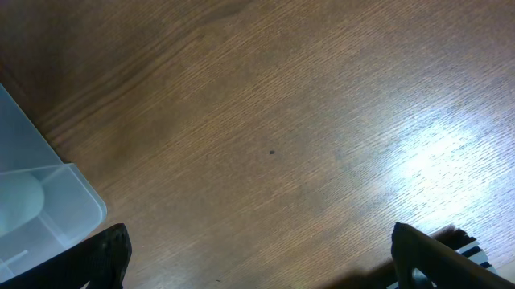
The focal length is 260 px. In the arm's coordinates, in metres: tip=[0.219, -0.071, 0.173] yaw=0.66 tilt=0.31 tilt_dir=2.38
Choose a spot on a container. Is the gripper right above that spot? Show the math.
Container: pixel (52, 205)
Where the gripper would land: (264, 155)
Offset right in the image ~ -0.242 m
Offset up in the image ~ -0.064 m
Image right, in the arm's axes = (cos(yaw), sin(yaw)) = (cos(0.66), sin(0.66)) = (0.790, 0.613)
Image up, in the arm's axes = (-sin(yaw), cos(yaw)) = (-0.613, 0.790)
Move = offset right * image right + offset up * image up = -0.242 * (0.790, 0.613) + (-0.064) * (-0.613, 0.790) = (-0.152, -0.199) m
New position = tip + move = (0.219, -0.071) + (-0.152, -0.199) = (0.067, -0.270) m
Distance to move = sqrt((-0.152)**2 + (-0.199)**2) = 0.250 m
Lined up (within 0.02 m)? 0.250 >= 0.02, so no
